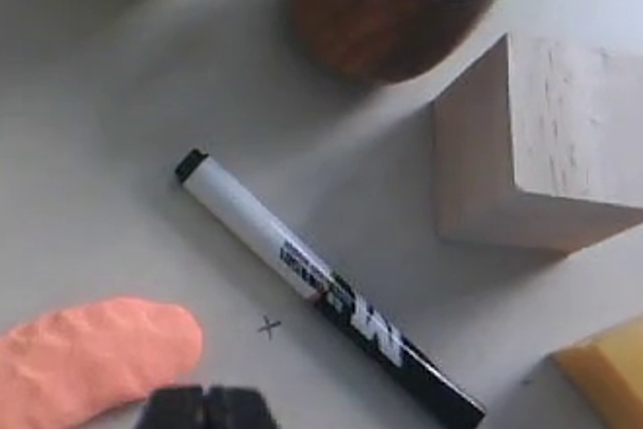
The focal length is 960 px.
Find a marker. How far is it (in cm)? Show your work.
Position in the image: (201, 174)
Endpoints: (183, 159), (474, 427)
Apparent size = sqrt((474 - 183)^2 + (427 - 159)^2) = 396 px
Physical size ≈ 14.6 cm
Distance from the camera = focal length * physical size / apparent size = 960 * 14.6 / 396 = 35.4 cm
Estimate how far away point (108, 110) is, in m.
0.371
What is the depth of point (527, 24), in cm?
42.9
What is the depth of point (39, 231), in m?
0.351
